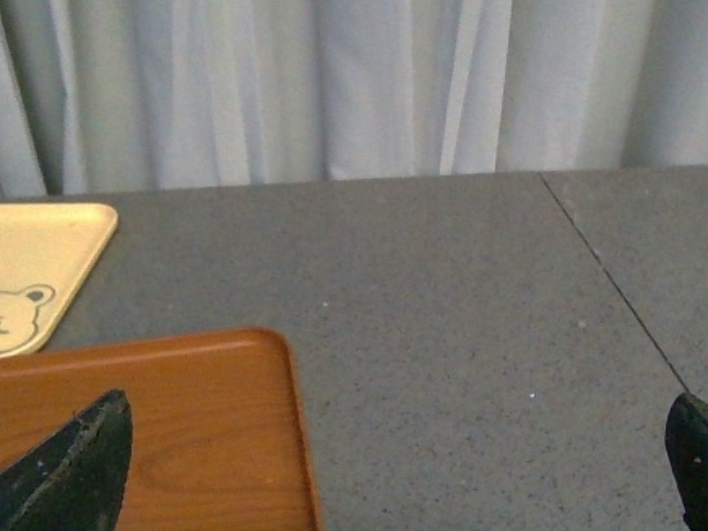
Between the spot at pixel (517, 489) and the spot at pixel (94, 198), the one that lies farther from the camera is the spot at pixel (94, 198).
In the real scene, the spot at pixel (648, 114) and the spot at pixel (34, 226) are separated by 66 centimetres, point to point.
The camera sees the spot at pixel (648, 114) at a depth of 71 centimetres.
